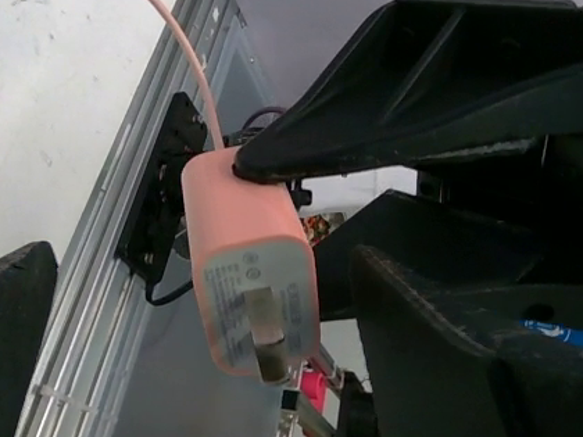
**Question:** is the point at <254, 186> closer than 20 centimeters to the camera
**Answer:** yes

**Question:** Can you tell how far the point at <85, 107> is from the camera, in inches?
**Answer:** Roughly 17.0 inches.

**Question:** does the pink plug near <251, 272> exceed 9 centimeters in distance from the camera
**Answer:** yes

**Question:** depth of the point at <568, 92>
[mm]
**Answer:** Somewhere near 129 millimeters.

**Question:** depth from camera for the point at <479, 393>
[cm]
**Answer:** The camera is 8.0 centimeters from the point at <479, 393>.

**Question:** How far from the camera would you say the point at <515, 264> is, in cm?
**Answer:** Approximately 16.4 centimeters.

